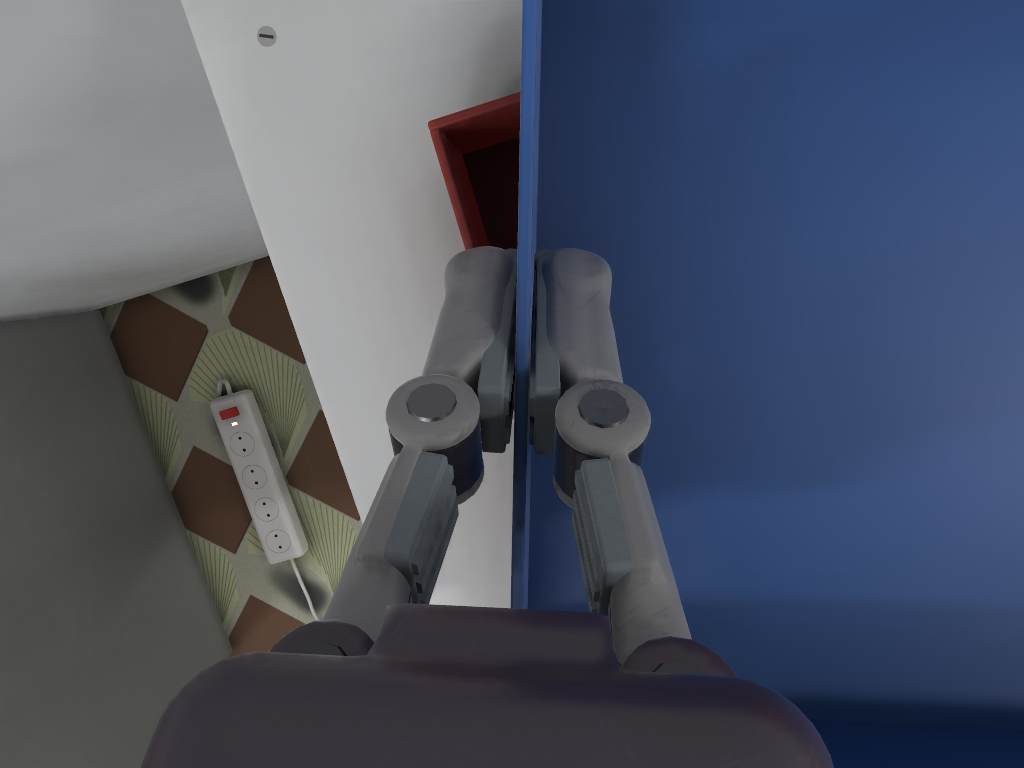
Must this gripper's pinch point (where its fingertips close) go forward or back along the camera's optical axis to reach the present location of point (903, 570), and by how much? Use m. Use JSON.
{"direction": "forward", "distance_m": 0.024}

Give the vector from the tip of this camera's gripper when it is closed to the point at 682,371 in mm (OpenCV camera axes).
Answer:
(31, 8, 19)

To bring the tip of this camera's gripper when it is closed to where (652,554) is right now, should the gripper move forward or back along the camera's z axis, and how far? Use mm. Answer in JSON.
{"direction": "back", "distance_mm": 39}

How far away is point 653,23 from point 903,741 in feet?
0.493

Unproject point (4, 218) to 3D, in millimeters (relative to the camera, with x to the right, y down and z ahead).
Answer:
(-308, -100, 427)

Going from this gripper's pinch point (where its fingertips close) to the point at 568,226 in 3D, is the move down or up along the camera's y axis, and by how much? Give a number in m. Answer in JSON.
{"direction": "up", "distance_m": 0.020}

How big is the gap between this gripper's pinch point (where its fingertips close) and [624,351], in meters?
0.028

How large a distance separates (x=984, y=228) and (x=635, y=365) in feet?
0.226

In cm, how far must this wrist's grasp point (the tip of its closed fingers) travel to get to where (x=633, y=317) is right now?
2.8

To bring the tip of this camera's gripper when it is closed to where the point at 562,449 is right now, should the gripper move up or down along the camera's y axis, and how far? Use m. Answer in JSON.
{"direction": "down", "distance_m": 0.019}

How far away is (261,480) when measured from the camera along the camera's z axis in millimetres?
1062

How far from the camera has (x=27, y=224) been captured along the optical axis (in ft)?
1.500

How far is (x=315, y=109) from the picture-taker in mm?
175

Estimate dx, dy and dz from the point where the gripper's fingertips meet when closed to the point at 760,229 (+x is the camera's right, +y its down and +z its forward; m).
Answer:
(0.045, -0.019, 0.014)

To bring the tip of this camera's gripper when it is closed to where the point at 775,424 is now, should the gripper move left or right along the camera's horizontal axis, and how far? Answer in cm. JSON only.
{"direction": "right", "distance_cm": 5.0}

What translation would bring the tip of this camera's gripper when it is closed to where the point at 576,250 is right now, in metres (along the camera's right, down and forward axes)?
(0.009, -0.012, 0.000)

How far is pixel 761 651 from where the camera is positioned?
149 mm

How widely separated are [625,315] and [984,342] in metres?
0.069

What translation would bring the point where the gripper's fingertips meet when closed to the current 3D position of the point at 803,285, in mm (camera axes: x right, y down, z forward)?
(53, -8, 15)

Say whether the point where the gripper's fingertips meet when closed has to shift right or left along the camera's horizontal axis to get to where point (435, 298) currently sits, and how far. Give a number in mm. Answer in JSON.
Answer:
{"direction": "left", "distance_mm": 22}
